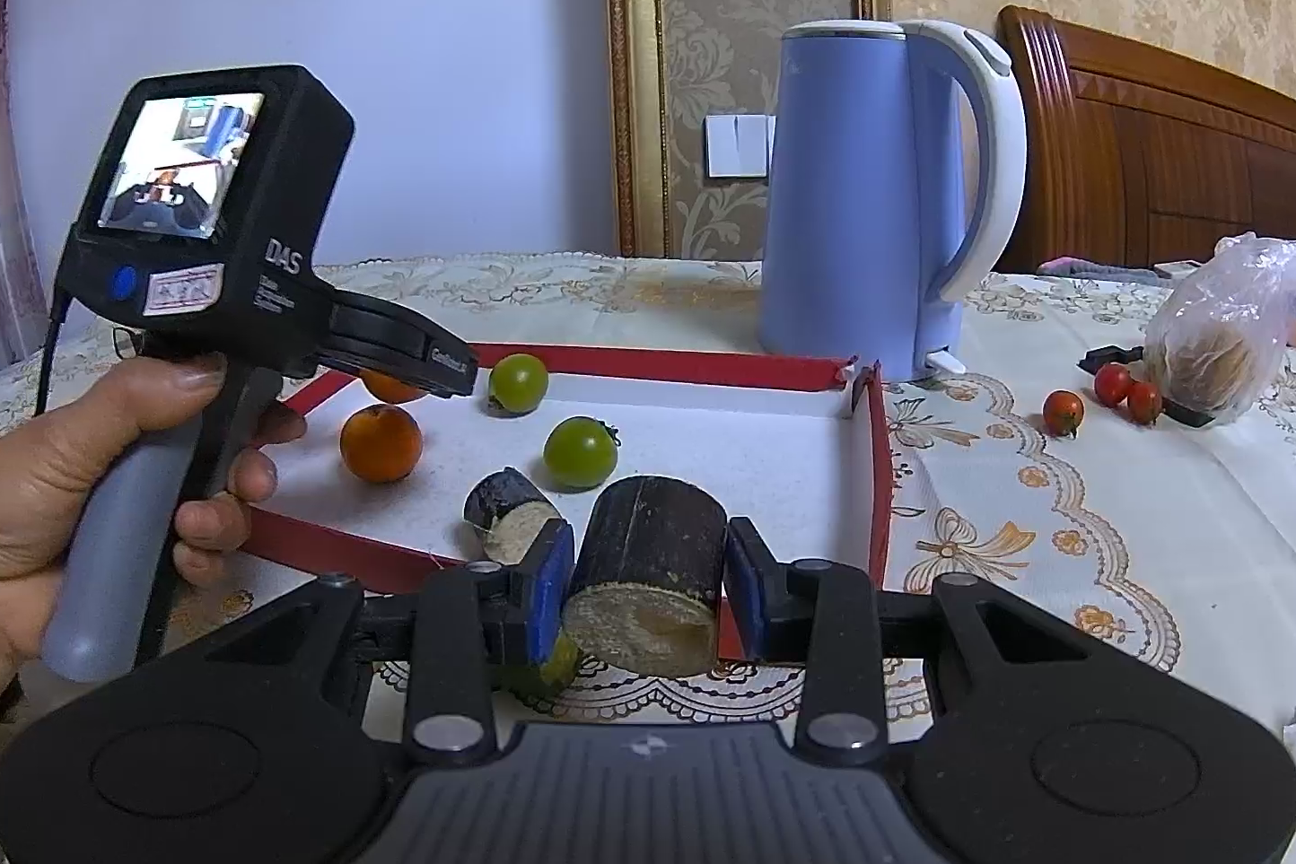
The distance between the camera and the green fruit located at x=582, y=455 comes out to 31.1 centimetres.
Side to side, the width of the green fruit located at x=582, y=455 is about 3.5 centimetres.
The kettle located at x=871, y=260 and the plastic bag located at x=1215, y=345 are 23.5 centimetres apart.
